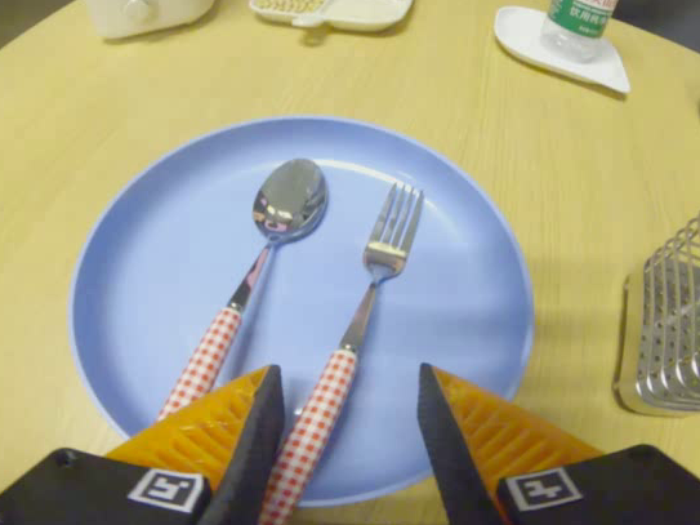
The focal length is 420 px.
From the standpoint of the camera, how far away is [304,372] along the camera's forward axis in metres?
0.182

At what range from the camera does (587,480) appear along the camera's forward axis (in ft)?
0.220

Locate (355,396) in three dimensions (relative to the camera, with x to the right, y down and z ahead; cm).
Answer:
(0.2, 6.8, 17.7)

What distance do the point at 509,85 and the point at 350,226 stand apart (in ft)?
0.688

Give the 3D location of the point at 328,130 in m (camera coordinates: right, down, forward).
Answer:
(-0.013, -0.085, 0.229)

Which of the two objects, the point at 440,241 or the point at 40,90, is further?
the point at 40,90

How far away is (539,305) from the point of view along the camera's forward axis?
0.678 feet

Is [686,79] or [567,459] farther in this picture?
[686,79]

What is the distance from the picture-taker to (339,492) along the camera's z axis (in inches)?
5.42

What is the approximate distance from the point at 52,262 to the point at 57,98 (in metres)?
0.197

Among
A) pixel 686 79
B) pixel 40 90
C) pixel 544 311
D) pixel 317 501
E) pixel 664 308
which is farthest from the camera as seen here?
pixel 686 79

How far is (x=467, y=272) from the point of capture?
20.3 centimetres

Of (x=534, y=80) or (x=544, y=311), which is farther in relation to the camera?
(x=534, y=80)

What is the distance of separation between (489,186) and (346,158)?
9.0 centimetres

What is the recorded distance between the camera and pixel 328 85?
0.948 feet

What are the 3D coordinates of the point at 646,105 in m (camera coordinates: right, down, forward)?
(0.284, -0.161, 0.302)

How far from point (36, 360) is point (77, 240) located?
0.087 m

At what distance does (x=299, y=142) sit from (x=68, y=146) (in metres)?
0.184

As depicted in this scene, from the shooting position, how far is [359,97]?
28.3 cm

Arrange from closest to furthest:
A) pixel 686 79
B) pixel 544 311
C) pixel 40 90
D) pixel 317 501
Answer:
pixel 317 501 < pixel 544 311 < pixel 40 90 < pixel 686 79

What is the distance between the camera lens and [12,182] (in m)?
0.237

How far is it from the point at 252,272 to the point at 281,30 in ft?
0.945

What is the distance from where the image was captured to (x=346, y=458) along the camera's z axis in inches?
6.27
